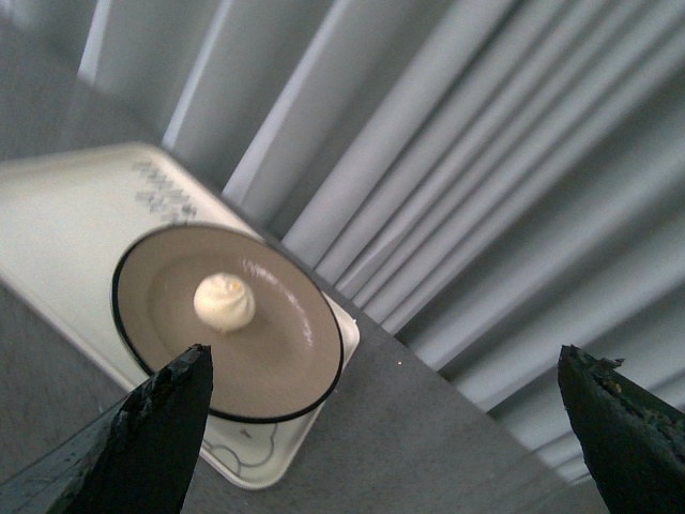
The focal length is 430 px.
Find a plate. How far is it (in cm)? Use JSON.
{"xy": [279, 364], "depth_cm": 40.2}
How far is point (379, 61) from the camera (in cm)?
47.7
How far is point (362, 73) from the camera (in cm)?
48.2
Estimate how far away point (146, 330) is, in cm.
32.4
